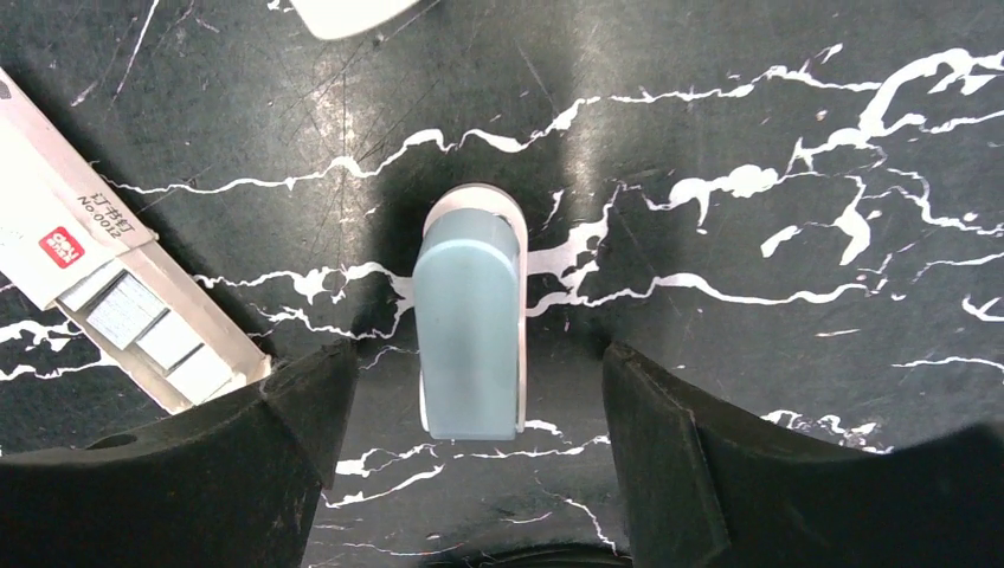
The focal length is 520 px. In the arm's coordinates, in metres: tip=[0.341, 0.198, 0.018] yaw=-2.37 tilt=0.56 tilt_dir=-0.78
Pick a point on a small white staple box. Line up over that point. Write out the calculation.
Small white staple box: at (85, 260)
Spot straight below the gripper: (475, 349)
Gap right in the image ≈ -0.095 m
Gap up in the image ≈ 0.031 m
Image right, in the arm's axes = (cos(yaw), sin(yaw)) = (cos(-2.37), sin(-2.37)) = (-0.717, -0.697)
Image up, in the arm's axes = (-sin(yaw), cos(yaw)) = (0.697, -0.717)
Move = gap right · image right + gap up · image up = -0.095 · (-0.717, -0.697) + 0.031 · (0.697, -0.717) = (0.090, 0.044) m
Target = tip + move = (0.341, 0.198) + (0.090, 0.044) = (0.431, 0.242) m
Distance to move = √(0.090² + 0.044²) = 0.100 m
Lined up already (within 0.02 m)? 0.100 ≥ 0.02, so no
